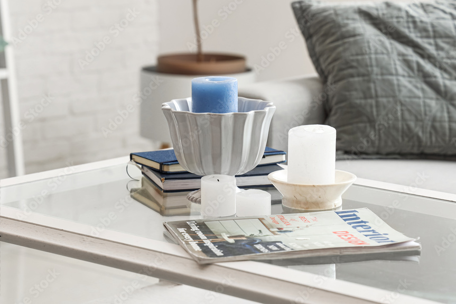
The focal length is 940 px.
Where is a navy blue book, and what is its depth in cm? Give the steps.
Position in the image: (175, 167)
Edge pixels: (131, 159), (286, 157)
Apparent size = sqrt((286 - 131)^2 + (159 - 157)^2) = 155 px
Real size: about 21.6 cm
Distance from the camera = focal length * real size / apparent size = 940 * 21.6 / 155 = 131.0 cm
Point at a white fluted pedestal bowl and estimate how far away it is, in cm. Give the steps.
Position in the image: (219, 136)
Edge pixels: (171, 137), (267, 135)
Apparent size = sqrt((267 - 171)^2 + (137 - 135)^2) = 96 px
Real size: about 11.8 cm
Distance from the camera = focal length * real size / apparent size = 940 * 11.8 / 96 = 115.5 cm
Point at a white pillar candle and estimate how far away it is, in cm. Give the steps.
Position in the image: (312, 154)
Edge pixels: (309, 183), (314, 125)
Apparent size = sqrt((314 - 309)^2 + (183 - 125)^2) = 58 px
Real size: about 7.4 cm
Distance from the camera = focal length * real size / apparent size = 940 * 7.4 / 58 = 119.9 cm
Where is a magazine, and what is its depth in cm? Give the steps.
Position in the image: (288, 236)
Edge pixels: (176, 238), (415, 240)
Apparent size = sqrt((415 - 176)^2 + (240 - 238)^2) = 239 px
Real size: about 27.5 cm
Distance from the camera = focal length * real size / apparent size = 940 * 27.5 / 239 = 108.2 cm
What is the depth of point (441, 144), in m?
1.71
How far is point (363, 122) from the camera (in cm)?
172.2
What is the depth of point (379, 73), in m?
1.73
